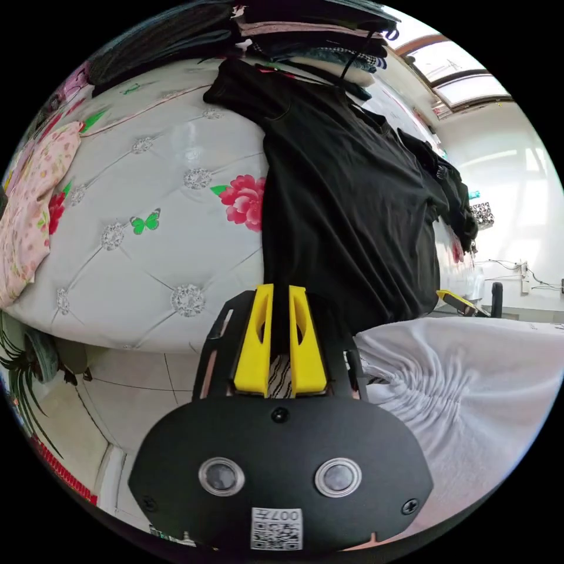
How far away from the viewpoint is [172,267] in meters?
0.170

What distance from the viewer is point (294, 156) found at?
0.213 meters

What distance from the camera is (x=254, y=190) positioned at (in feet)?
0.691

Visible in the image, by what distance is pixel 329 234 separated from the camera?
23.1 centimetres

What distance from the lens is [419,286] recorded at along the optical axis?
35.2 cm

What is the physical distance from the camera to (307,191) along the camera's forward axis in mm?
225

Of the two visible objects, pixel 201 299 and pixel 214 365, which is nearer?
pixel 214 365

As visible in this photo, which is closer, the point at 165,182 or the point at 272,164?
the point at 165,182

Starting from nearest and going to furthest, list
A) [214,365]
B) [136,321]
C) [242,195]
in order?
[214,365] < [136,321] < [242,195]

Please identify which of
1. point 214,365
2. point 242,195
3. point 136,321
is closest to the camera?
point 214,365

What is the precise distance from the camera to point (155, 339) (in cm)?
16.6

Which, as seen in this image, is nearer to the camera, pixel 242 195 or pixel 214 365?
pixel 214 365

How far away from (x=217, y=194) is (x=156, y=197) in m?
0.085

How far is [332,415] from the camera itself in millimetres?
45

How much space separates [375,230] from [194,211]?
316 mm

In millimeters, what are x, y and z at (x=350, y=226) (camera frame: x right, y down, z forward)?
(109, -98, 245)

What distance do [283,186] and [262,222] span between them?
63mm

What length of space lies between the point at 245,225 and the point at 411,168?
0.635 m

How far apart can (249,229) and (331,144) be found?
249mm

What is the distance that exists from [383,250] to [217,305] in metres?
0.316

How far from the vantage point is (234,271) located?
198 millimetres

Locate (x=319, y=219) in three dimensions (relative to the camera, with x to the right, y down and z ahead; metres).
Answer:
(0.053, -0.098, 0.226)

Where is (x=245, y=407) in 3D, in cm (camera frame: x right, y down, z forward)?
(-1.3, 4.2, 4.8)
